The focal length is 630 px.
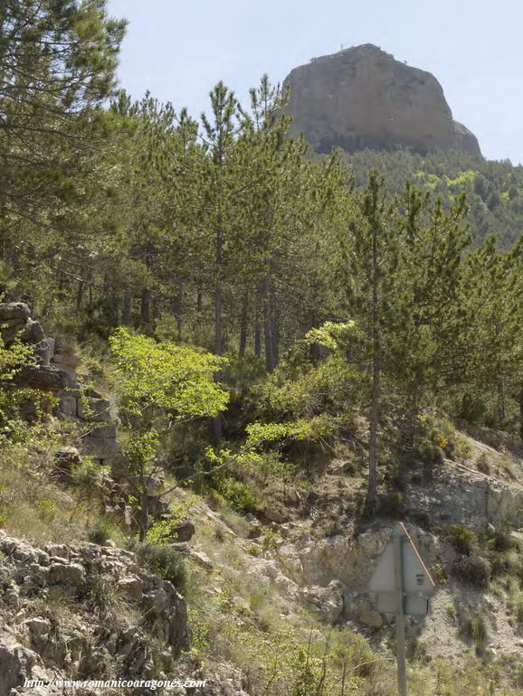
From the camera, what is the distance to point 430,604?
1419cm

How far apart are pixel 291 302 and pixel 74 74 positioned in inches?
500

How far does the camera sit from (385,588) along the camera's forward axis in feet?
20.8

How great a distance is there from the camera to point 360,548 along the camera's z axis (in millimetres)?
14984

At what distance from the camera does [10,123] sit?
1306 centimetres

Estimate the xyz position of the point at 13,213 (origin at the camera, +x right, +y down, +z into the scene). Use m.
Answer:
(-5.15, -2.79, 13.16)

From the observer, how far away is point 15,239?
14.7m

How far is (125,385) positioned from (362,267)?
963 centimetres

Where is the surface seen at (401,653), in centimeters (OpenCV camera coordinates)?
(140, 306, 634)

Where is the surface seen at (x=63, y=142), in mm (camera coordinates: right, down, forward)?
(-4079, -4247, 13070)

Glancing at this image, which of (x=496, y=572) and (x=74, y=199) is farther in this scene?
(x=496, y=572)

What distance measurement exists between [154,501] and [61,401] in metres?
2.46

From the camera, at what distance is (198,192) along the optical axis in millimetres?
19367

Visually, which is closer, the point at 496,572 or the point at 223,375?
the point at 496,572

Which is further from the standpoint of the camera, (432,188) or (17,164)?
(432,188)

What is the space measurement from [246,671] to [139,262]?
50.2 feet

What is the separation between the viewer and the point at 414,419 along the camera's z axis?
726 inches

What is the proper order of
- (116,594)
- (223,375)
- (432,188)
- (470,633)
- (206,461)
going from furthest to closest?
(432,188) → (223,375) → (206,461) → (470,633) → (116,594)

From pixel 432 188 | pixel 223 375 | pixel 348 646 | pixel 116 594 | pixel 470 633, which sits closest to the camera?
pixel 116 594

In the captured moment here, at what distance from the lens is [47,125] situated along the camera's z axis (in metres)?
13.3

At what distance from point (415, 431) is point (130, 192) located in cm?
1246

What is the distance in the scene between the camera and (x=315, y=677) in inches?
307

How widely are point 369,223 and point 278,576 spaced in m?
9.14
